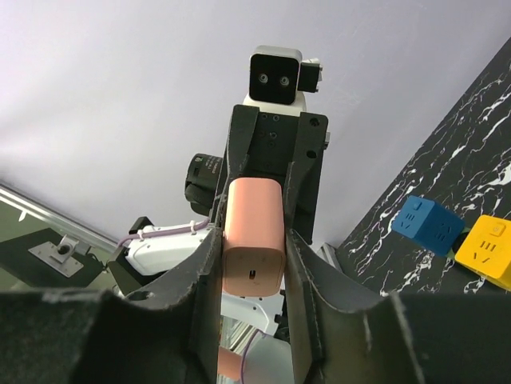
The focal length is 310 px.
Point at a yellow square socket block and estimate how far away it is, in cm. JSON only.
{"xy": [485, 251], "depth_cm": 31.5}
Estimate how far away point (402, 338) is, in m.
0.039
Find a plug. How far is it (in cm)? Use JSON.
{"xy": [433, 227], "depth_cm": 41.9}
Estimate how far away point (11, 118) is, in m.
0.714
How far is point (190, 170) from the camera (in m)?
0.330
